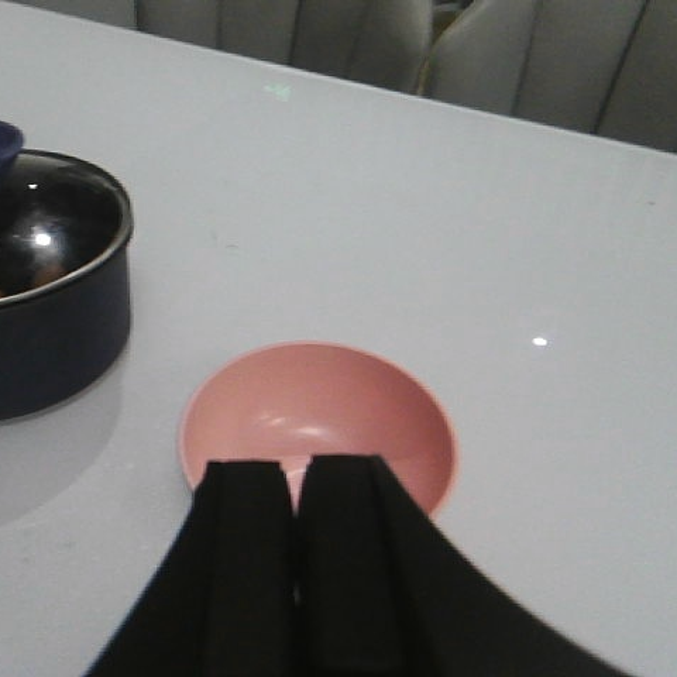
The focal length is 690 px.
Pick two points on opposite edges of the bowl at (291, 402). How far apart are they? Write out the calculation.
Real size ≈ 13.3 cm
Edge pixels: (185, 410), (453, 435)
Apparent size = √((453 − 185)² + (435 − 410)²) = 269 px
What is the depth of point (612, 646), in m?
0.325
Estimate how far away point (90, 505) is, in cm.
36.6
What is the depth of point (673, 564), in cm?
36.2
